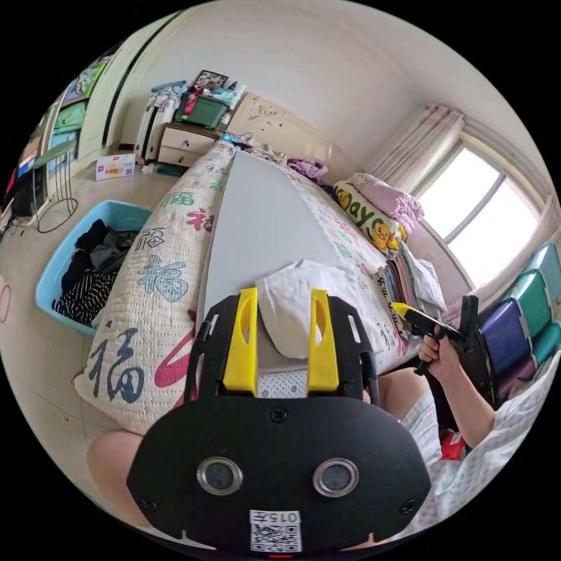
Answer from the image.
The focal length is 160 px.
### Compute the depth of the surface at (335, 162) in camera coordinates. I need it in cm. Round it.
205 cm.

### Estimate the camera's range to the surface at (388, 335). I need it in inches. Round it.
21 in.

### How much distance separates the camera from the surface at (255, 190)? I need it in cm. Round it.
64 cm.

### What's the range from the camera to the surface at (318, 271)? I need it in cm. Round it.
39 cm.

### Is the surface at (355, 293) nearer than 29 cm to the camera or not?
No.

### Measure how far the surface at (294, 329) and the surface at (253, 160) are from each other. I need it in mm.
1401 mm.

